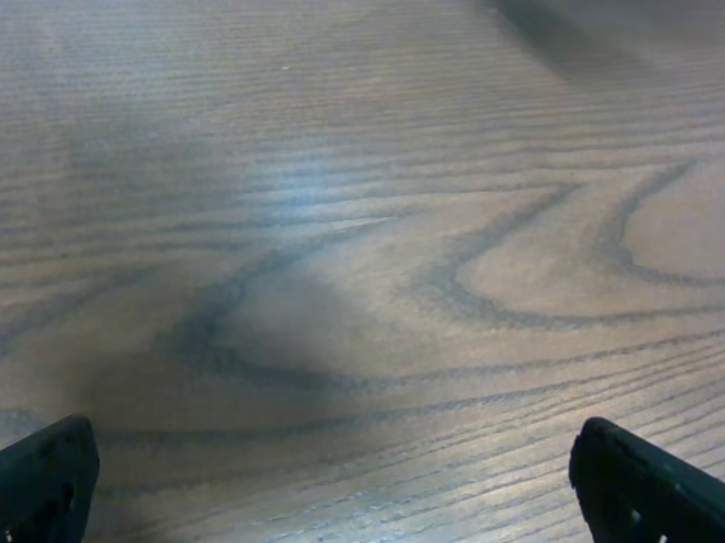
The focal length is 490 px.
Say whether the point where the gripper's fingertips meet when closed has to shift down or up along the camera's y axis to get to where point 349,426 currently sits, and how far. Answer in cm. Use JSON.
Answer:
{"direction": "down", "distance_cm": 2.8}

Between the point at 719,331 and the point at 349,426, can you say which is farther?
the point at 719,331

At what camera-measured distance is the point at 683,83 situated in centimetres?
32.6

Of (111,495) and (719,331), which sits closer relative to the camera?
(111,495)

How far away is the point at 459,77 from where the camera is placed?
28.3 cm

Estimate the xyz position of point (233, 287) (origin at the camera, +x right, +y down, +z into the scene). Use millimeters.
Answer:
(-55, 7, 205)

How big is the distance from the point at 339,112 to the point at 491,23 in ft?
0.418

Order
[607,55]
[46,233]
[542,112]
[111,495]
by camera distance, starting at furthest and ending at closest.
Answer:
[607,55], [542,112], [46,233], [111,495]

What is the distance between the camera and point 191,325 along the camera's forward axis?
0.640ft

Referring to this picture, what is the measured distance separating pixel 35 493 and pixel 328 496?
0.126m

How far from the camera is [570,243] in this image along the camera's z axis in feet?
0.838

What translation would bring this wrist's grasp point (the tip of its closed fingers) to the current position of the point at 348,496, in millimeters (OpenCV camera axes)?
(2, 52, 91)

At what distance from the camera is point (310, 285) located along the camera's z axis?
0.214 metres

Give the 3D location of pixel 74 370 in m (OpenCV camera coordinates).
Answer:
(-0.109, 0.038, 0.178)

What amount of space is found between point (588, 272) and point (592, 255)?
0.010m

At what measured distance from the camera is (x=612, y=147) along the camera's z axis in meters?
0.289

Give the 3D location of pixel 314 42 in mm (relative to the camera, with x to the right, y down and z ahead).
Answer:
(-27, -126, 268)

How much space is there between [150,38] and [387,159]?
137mm

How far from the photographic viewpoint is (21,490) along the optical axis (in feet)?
0.236

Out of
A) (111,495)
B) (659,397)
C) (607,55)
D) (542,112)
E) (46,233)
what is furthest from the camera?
(607,55)

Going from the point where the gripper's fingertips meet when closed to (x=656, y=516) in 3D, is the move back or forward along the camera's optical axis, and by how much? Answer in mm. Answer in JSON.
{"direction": "back", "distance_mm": 24}

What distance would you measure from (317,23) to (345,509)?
0.247 m

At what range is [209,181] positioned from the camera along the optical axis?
0.221 m

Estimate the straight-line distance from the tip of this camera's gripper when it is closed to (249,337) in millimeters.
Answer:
112

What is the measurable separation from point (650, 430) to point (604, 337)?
4.4 centimetres

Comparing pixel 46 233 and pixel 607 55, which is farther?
pixel 607 55

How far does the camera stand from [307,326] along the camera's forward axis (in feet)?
0.678
